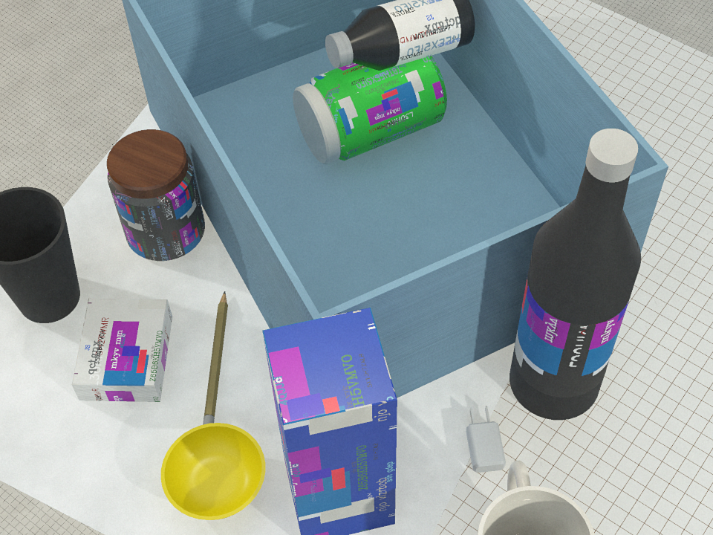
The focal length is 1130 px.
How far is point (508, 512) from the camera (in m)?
0.816
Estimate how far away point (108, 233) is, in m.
1.052
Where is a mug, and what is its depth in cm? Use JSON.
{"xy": [532, 510], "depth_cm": 81.9}
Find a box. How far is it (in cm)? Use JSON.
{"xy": [336, 421], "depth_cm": 72.0}
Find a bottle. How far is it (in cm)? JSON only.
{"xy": [578, 287], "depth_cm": 77.8}
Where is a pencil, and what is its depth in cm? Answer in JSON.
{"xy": [215, 361], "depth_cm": 96.3}
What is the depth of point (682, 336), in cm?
97.7
